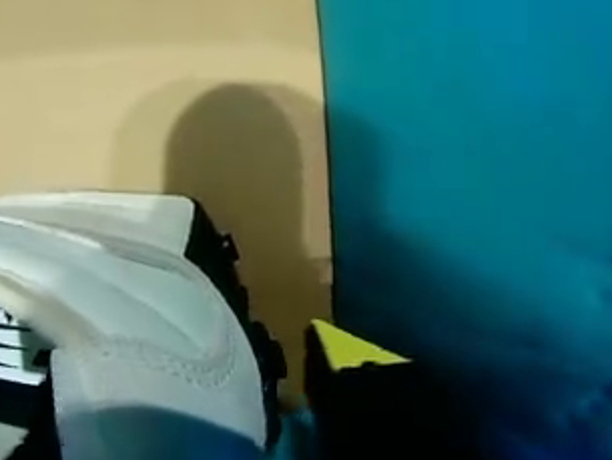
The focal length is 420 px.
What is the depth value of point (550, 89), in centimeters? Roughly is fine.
Point (550, 89) sits about 6cm away.
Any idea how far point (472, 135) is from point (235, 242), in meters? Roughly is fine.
Around 0.10m, point to point.
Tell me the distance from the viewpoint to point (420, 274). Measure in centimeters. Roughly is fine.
About 11cm.
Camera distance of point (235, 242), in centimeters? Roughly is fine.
It's roughly 16cm from the lens.
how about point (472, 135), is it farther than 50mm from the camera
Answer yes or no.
Yes.
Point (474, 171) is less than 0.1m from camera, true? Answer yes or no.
Yes.
